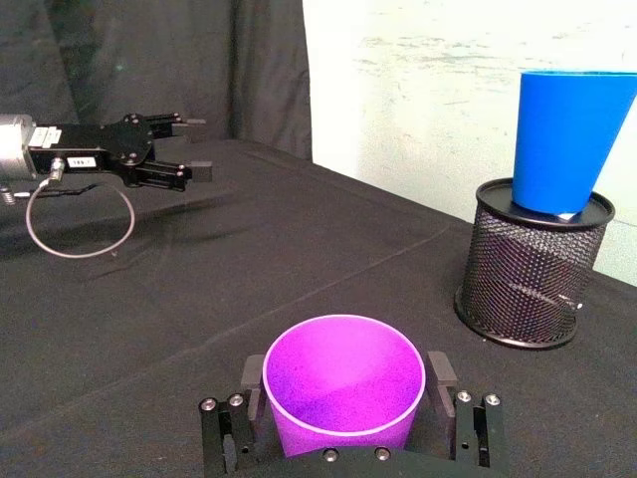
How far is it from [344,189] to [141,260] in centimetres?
29.9

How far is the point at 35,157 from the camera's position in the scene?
33.2cm

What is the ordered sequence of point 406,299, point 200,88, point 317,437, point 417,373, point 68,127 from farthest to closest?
point 200,88 > point 68,127 > point 406,299 > point 417,373 > point 317,437

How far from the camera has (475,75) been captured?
0.70 meters

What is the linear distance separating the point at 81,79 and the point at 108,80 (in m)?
0.05

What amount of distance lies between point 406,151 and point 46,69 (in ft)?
2.31

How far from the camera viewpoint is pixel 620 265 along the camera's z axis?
0.59 metres

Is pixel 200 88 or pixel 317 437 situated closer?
pixel 317 437

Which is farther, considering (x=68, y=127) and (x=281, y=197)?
(x=281, y=197)

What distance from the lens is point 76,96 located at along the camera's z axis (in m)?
0.69

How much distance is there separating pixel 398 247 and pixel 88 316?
0.965ft

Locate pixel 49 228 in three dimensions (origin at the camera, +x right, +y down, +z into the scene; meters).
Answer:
(-0.320, -0.013, 0.463)

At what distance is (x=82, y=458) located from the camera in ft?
0.68

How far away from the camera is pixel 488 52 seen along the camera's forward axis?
66.5 centimetres

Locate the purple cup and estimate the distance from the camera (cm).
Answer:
(343, 402), 17.4 cm

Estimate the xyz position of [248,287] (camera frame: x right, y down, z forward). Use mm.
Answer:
(-62, 43, 350)

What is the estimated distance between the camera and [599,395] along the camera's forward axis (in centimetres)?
23.6

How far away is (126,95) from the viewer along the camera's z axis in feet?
2.43
